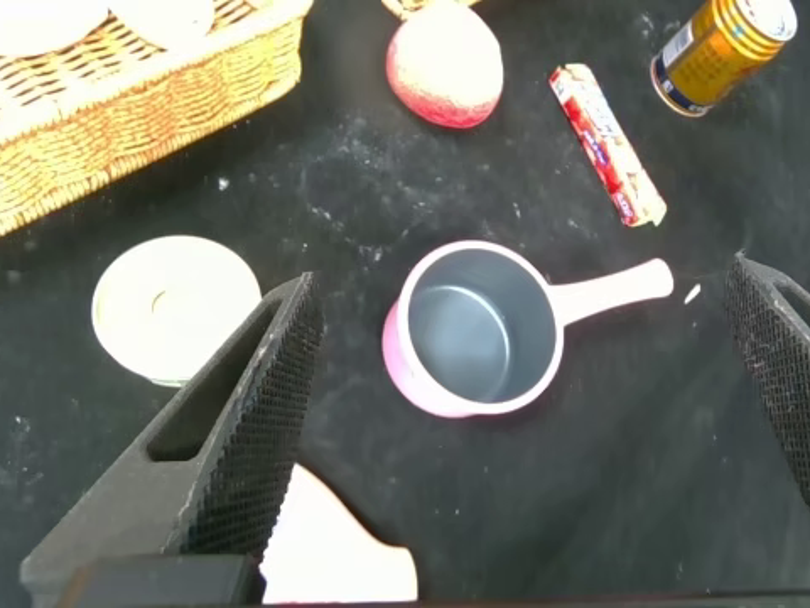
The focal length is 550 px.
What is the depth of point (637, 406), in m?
0.353
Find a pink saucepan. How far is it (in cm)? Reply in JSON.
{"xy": [480, 314], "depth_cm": 33.0}
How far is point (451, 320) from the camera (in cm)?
32.2
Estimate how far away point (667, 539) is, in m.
0.332
